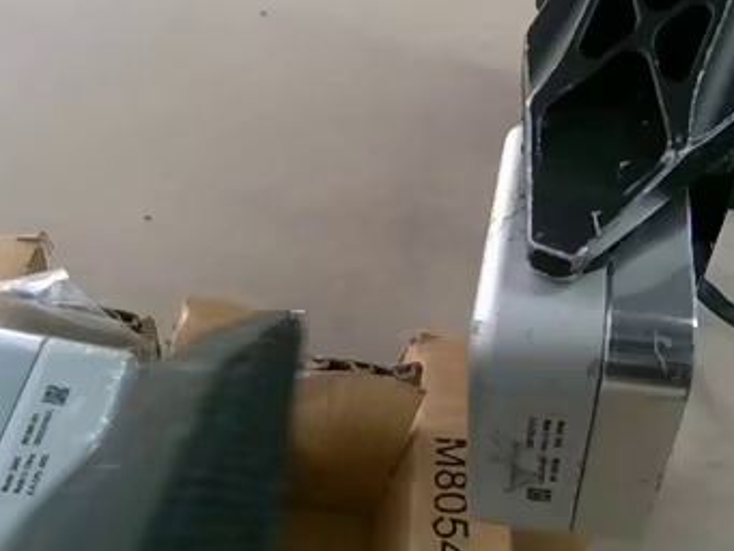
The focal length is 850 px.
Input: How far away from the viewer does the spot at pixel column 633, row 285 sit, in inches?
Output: Approx. 3.6 in
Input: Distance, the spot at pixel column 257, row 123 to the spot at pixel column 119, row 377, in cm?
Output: Approx. 13.1 cm
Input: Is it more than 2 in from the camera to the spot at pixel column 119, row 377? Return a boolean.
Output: True
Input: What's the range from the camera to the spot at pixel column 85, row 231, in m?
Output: Approx. 0.211 m
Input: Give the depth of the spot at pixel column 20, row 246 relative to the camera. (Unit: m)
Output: Approx. 0.160 m
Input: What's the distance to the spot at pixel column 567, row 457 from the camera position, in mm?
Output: Approx. 98 mm
